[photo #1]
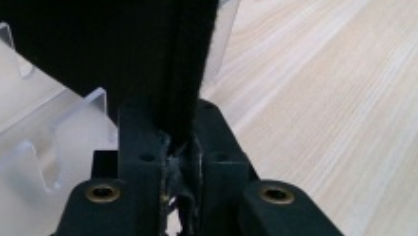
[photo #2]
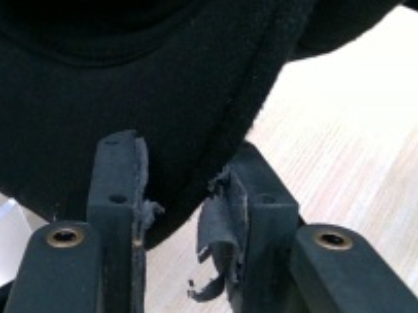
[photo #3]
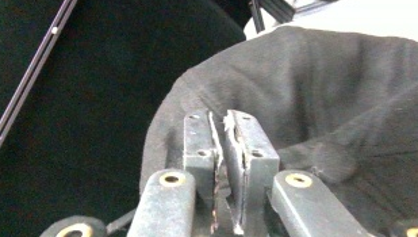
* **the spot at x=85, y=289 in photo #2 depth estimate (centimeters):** 6.0
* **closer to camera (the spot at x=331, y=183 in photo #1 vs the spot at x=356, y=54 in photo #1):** spot at x=331, y=183 in photo #1
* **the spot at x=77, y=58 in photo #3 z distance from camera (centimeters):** 111.9
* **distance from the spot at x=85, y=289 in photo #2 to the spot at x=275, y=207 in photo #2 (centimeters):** 3.6
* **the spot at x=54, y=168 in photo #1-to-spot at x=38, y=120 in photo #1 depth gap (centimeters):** 6.5
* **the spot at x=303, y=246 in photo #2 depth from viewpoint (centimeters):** 7.4
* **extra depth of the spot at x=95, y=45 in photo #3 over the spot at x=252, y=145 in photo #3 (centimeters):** 106.7
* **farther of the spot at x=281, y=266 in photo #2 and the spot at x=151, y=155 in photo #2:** spot at x=151, y=155 in photo #2
